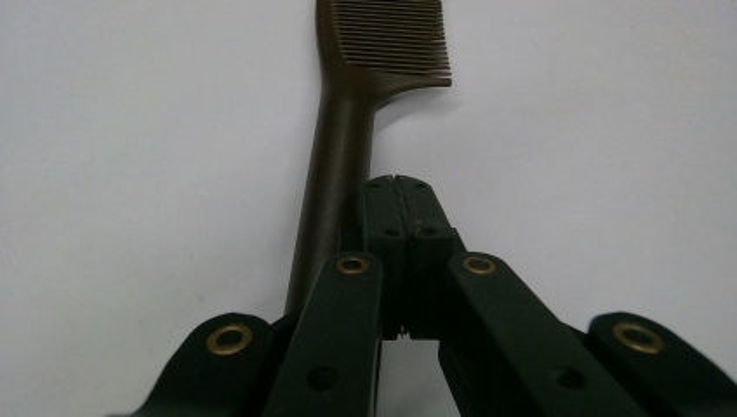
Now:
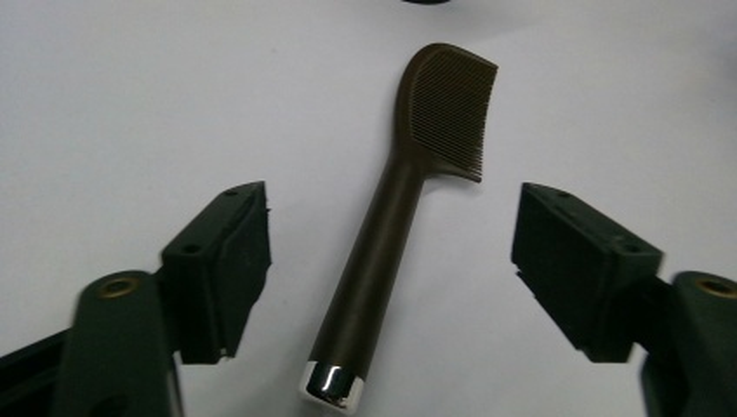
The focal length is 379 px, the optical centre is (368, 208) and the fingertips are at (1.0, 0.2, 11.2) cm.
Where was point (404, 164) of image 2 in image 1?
[341, 100]
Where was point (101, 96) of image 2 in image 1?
out of view
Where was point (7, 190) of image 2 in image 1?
out of view
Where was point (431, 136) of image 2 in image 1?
[371, 48]
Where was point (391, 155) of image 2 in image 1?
[324, 92]
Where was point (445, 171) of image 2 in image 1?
[398, 89]
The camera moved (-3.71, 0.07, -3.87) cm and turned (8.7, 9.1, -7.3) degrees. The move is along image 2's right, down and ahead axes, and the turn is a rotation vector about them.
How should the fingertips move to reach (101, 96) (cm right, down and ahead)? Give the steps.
Same point in image 1: out of view, so can't triangulate
Depth ≈ 16.8 cm
Right of the camera ≈ -12.0 cm
Down from the camera ≈ -5.0 cm
From the fingertips = (right, down, depth) - fingertips = (-12.0, -5.0, 16.8) - (1.0, 0.2, 11.2) = (-13.0, -5.2, 5.6) cm
Between the fingers? no
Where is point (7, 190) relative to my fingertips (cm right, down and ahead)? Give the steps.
Same point in image 1: out of view, so can't triangulate
Depth ≈ 13.8 cm
Right of the camera ≈ -13.3 cm
Down from the camera ≈ -0.7 cm
From the fingertips = (right, down, depth) - fingertips = (-13.3, -0.7, 13.8) - (1.0, 0.2, 11.2) = (-14.3, -0.9, 2.6) cm
Between the fingers? no
